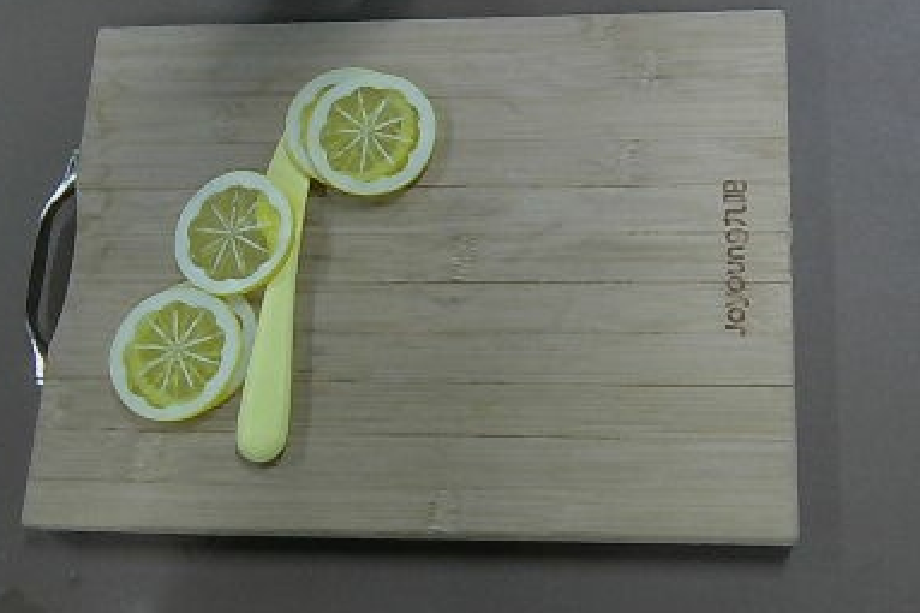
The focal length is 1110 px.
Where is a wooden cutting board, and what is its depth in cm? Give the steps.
Location: (546, 354)
Endpoints: (73, 278), (789, 278)
Apparent size = 789 - 73 = 716 px
Actual size: about 32.0 cm
Distance from the camera = focal length * actual size / apparent size = 1110 * 32.0 / 716 = 49.6 cm
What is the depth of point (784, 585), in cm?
45.2
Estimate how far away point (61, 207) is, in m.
0.530
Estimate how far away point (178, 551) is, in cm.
48.2
